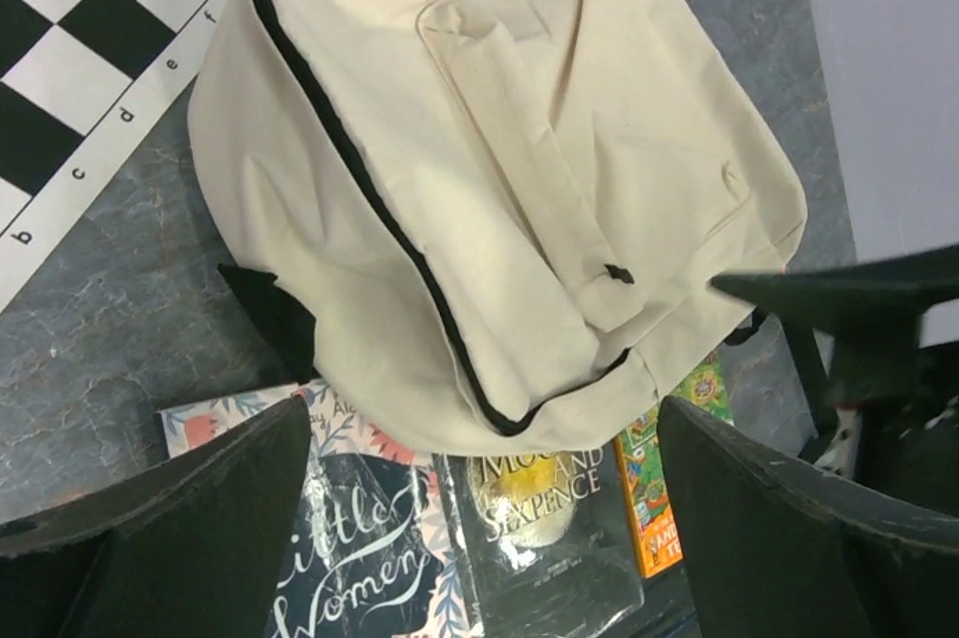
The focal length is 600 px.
Operator: If I flick the chessboard at (21, 125) sideways toward whichever left-or-right border of the image is farthest, does it go left or right?
Robot: Right
Operator: If the goal is to get the chessboard at (21, 125) nearer the photo's vertical midline, should I tap its right or left side?
Robot: Left
